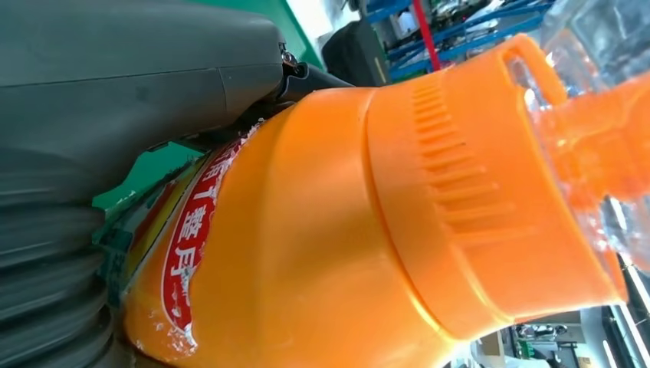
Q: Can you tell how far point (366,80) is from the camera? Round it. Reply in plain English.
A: It's about 78 cm away.
